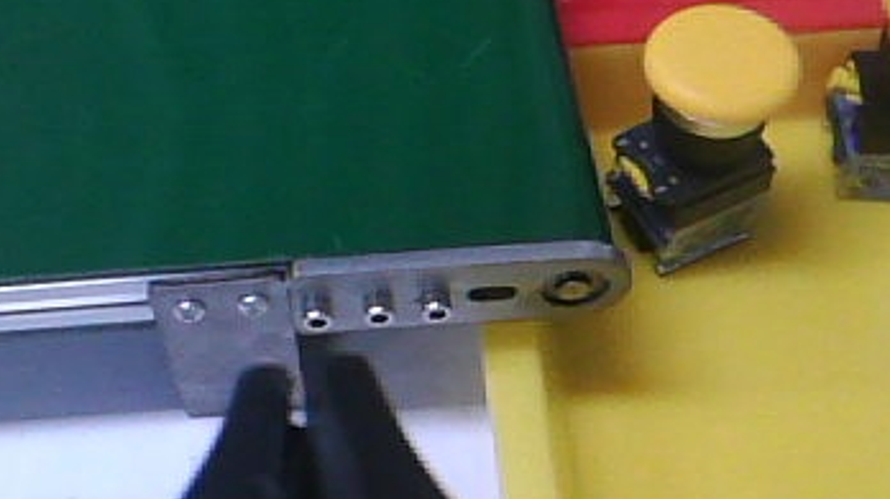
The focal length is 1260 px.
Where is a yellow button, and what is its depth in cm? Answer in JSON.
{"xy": [719, 62], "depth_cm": 31.5}
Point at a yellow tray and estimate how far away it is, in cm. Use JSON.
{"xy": [814, 479], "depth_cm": 32.6}
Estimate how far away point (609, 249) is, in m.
0.29
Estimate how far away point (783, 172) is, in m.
0.38
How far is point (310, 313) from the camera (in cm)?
30.1
